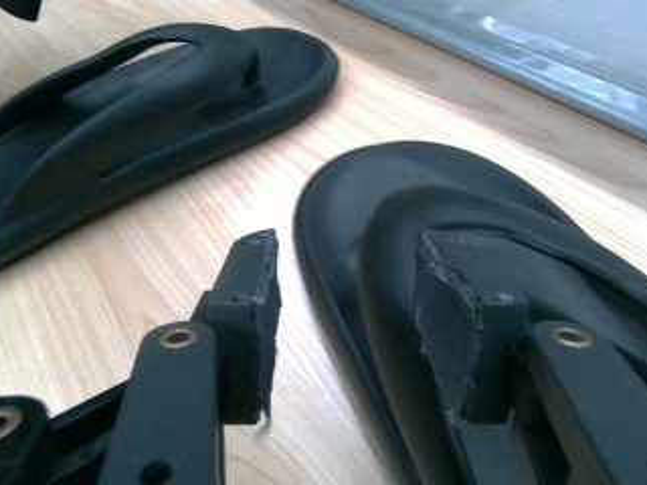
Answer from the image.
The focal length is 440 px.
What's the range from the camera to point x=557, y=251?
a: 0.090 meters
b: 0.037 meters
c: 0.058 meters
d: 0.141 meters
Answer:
d: 0.141 meters
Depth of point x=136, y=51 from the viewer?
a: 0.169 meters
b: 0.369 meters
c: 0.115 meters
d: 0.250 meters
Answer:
d: 0.250 meters
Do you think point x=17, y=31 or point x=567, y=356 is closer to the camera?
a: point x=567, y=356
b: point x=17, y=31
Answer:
a: point x=567, y=356
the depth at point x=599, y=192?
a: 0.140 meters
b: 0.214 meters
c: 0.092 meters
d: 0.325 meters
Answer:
b: 0.214 meters
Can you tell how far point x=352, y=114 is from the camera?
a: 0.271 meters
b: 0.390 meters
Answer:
a: 0.271 meters
